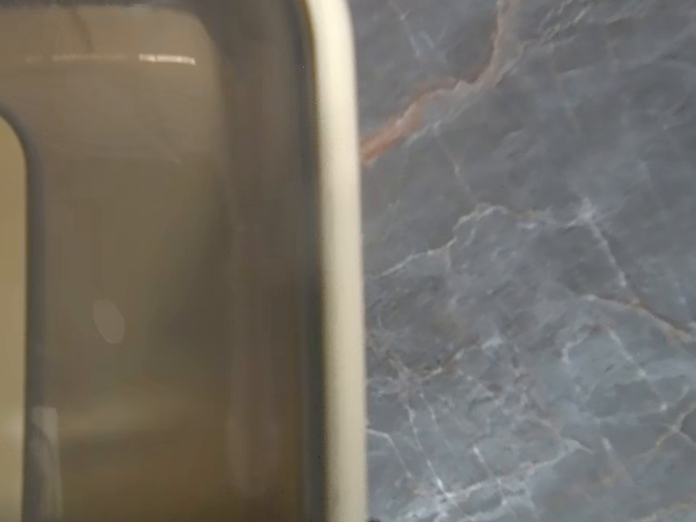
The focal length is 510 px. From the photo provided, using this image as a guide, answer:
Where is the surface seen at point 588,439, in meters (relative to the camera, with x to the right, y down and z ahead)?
(0.057, 0.042, 0.152)

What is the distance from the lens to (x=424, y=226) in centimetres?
14.6

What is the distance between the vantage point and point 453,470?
145mm

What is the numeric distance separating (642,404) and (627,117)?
6.9cm

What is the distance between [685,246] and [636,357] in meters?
0.030

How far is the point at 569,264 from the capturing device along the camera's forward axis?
153 mm

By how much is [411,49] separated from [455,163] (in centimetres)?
3.1

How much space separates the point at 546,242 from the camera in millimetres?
152

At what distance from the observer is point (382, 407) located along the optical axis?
0.466 ft

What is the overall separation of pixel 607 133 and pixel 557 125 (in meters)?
0.013

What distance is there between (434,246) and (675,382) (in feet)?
0.221

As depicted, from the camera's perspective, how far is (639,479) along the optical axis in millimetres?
154

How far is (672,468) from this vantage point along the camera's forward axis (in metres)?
0.156

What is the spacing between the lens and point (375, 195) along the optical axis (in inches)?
5.67

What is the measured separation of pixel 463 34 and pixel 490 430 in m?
0.098

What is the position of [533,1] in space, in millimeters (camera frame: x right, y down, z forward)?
(46, -65, 154)

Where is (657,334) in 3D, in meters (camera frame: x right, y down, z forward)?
(0.075, 0.017, 0.156)

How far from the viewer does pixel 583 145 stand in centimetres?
15.5
